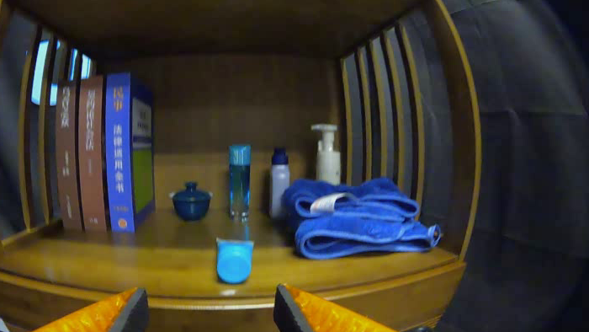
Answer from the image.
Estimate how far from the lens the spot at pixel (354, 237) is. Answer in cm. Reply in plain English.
Measured from the camera, the spot at pixel (354, 237) is 28.6 cm away.
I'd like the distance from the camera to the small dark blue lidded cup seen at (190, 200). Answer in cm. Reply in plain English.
The small dark blue lidded cup seen at (190, 200) has a depth from the camera of 41.3 cm.
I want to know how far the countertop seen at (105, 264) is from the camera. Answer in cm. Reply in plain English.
The picture puts the countertop seen at (105, 264) at a depth of 22.4 cm.
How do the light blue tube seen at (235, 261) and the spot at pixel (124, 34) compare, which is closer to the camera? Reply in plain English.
Comparing the light blue tube seen at (235, 261) with the spot at pixel (124, 34), the nearer to the camera is the light blue tube seen at (235, 261).
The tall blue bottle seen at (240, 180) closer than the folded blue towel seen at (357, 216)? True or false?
False.
